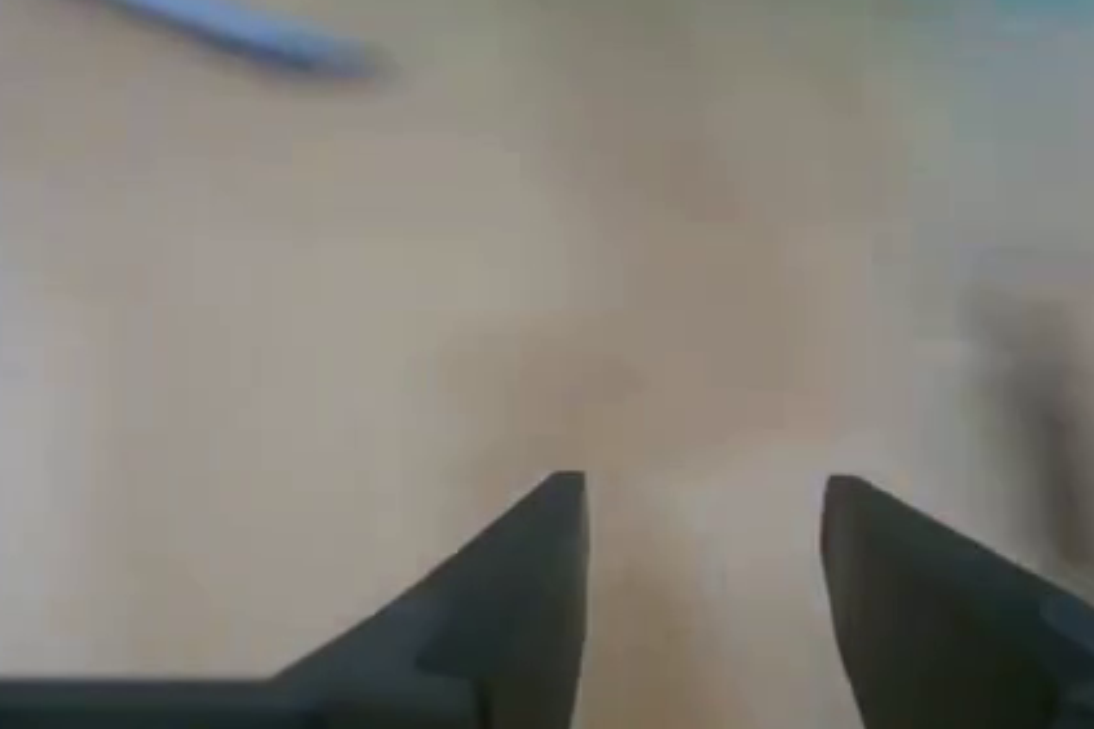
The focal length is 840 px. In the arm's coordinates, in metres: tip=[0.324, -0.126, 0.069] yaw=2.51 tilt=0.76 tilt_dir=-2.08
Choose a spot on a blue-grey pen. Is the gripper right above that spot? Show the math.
Blue-grey pen: at (288, 45)
Going straight down, the gripper lands at: (716, 621)
Gap right in the picture: about -0.116 m
Gap up in the picture: about 0.162 m
Picture right, in the arm's axes = (cos(yaw), sin(yaw)) = (cos(2.51), sin(2.51)) = (-0.807, 0.590)
Picture up, in the arm's axes = (-sin(yaw), cos(yaw)) = (-0.590, -0.807)
Move = gap right * picture right + gap up * picture up = -0.116 * (-0.807, 0.590) + 0.162 * (-0.590, -0.807) = (-0.002, -0.199) m
Target = tip + move = (0.324, -0.126) + (-0.002, -0.199) = (0.322, -0.325) m
Distance to move = sqrt((-0.002)^2 + (-0.199)^2) = 0.199 m
Lined up (within 0.02 m)? 0.199 >= 0.02, so no
